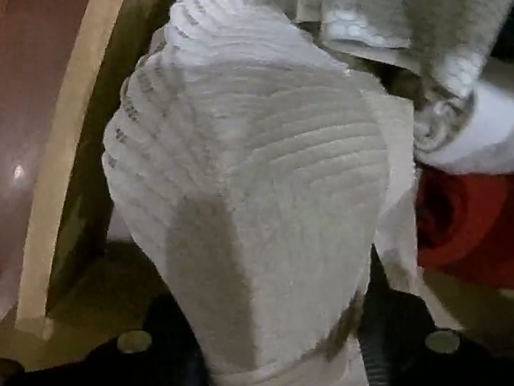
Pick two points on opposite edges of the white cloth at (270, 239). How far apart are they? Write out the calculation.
Real size ~ 5.7 cm
Edges: (118, 210), (368, 258)
Size in pixels = sqrt((368 - 118)**2 + (258 - 210)**2) = 255 px
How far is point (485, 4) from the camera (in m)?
0.121
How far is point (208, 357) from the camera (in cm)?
8.0
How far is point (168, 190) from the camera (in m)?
0.092
